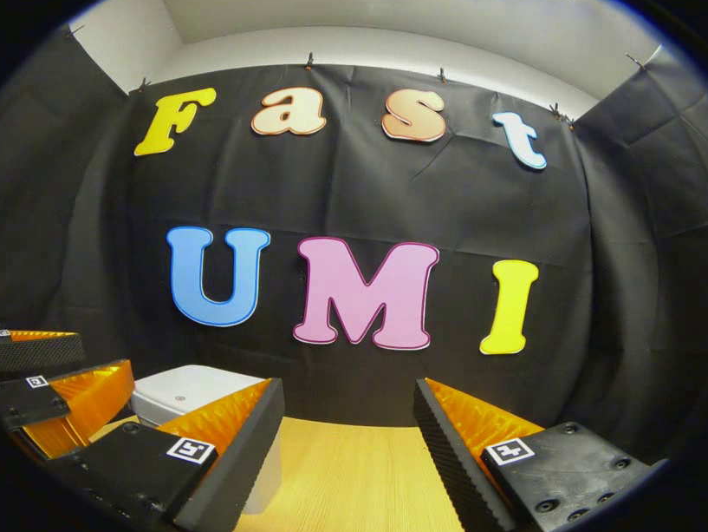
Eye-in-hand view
Q1. I'd like the distance from the camera to point (494, 341). Tell me briefly.
A1. From where the picture was taken, point (494, 341) is about 69.1 cm away.

Q2. Of the two, point (154, 436) and point (442, 149), which is closest to the camera? Tell me briefly.
A2. Of point (154, 436) and point (442, 149), the lower depth value goes to point (154, 436).

Q3. How far does the camera sit from point (418, 374)? Tell me briefly.
A3. From where the picture was taken, point (418, 374) is about 69.5 cm away.

Q4. In this picture, how far from the camera is point (478, 87)? Tell me briefly.
A4. The distance between the lens and point (478, 87) is 76.9 cm.

Q5. How far is point (368, 427) from where the picture was taken? Tell me briefly.
A5. The z-distance from the camera to point (368, 427) is 71.5 cm.

